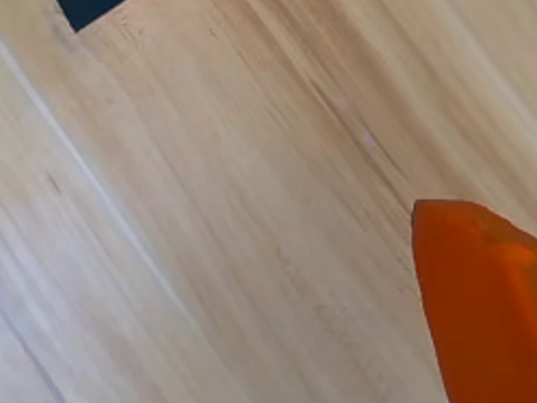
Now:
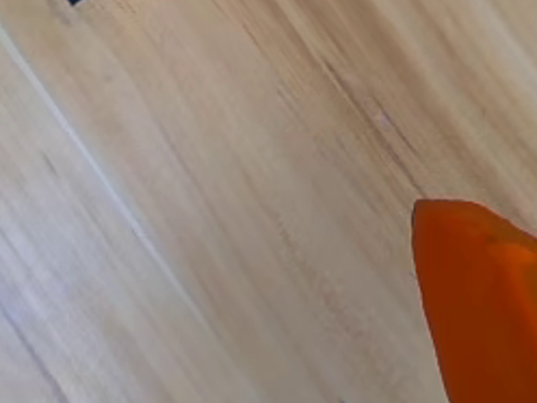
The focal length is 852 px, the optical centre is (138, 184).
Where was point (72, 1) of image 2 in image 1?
[76, 28]
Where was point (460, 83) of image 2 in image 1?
[442, 106]
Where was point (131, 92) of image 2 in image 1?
[131, 114]
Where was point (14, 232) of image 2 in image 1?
[19, 247]
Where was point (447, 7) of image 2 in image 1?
[429, 35]
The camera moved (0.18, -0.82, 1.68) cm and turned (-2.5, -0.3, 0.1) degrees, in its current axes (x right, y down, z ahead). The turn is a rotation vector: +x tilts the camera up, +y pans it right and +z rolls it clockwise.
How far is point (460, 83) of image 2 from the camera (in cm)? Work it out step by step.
Match in image 1: (442, 106)
Lens distortion: small
Without the rotation = (442, 106) rotated by (2.5, 0.3, -0.1) degrees = (448, 68)
Parallax in y = 68 − 83 = -15 px
Pixels from centre = 68 − 184 = -116 px
Depth = (focal length × move down − pixels from centre × move ahead) / parallax = (852 × (-0.82) − (-116) × 1.68) / (-15) = (-698.64 − (-194.88)) / (-15) = -503.76 / (-15) = 33.6 cm
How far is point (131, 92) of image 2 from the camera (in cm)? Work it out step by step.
Match in image 1: (131, 114)
Lens distortion: small
Without the rotation = (131, 114) rotated by (2.5, 0.3, -0.1) degrees = (135, 76)
Parallax in y = 76 − 92 = -16 px
Pixels from centre = 76 − 184 = -108 px
Depth = (focal length × move down − pixels from centre × move ahead) / parallax = (852 × (-0.82) − (-108) × 1.68) / (-16) = (-698.64 − (-181.44)) / (-16) = -517.2 / (-16) = 32.3 cm
